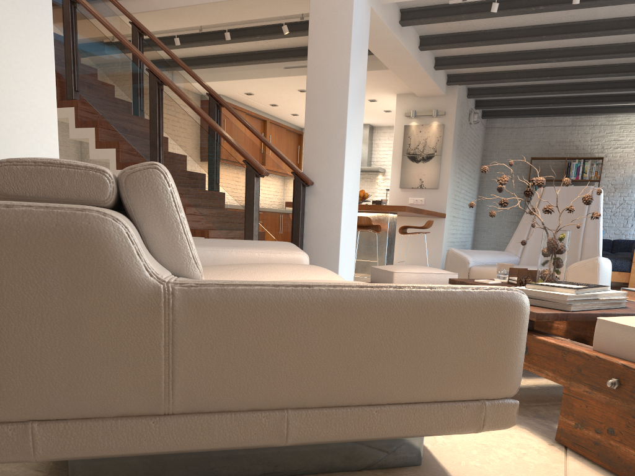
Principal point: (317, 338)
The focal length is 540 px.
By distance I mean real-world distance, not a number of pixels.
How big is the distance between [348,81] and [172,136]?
170 centimetres

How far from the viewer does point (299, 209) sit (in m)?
5.35

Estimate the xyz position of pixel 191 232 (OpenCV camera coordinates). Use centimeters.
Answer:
(-112, -95, 483)

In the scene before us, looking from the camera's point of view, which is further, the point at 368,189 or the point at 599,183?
the point at 368,189

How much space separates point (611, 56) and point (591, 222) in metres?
4.53

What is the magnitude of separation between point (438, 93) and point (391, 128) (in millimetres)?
3367

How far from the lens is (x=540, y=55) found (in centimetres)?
717

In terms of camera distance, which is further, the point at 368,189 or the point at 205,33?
the point at 368,189

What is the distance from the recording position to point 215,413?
104cm

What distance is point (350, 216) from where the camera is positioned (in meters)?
5.49

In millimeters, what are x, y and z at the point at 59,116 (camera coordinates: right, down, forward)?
(-2501, -2150, 5236)

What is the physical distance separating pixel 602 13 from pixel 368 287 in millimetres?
6636

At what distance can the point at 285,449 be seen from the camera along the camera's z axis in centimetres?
136

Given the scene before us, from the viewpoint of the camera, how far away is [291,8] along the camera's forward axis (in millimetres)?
5724

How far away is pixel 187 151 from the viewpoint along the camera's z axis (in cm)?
476

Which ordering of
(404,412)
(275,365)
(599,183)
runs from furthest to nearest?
(599,183) → (404,412) → (275,365)

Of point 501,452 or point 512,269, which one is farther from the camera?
point 512,269

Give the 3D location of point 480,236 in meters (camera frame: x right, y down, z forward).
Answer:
(3.61, -2.26, 11.93)

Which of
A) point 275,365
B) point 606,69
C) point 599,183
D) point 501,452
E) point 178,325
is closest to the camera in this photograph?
point 178,325

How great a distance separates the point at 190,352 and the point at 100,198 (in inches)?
16.2

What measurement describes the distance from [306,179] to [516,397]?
369 cm

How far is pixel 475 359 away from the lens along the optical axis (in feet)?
3.80

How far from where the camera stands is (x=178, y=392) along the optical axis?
1.00m
